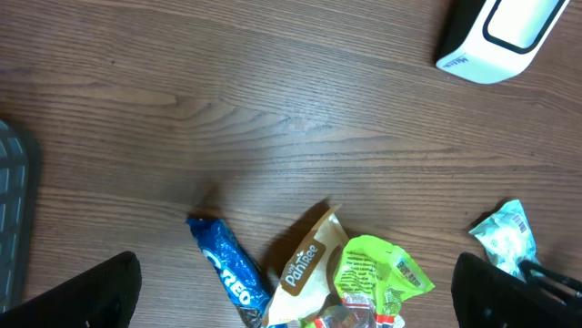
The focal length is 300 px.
depth reading for point (486,309) (centimetres) ... 7
point (366,261) or point (241,233) farther away ... point (241,233)
lens-to-point (336,93) distance (centimetres) ... 37
viewer distance to point (30,149) (centimetres) ... 32
point (92,24) depth (centimetres) ... 31
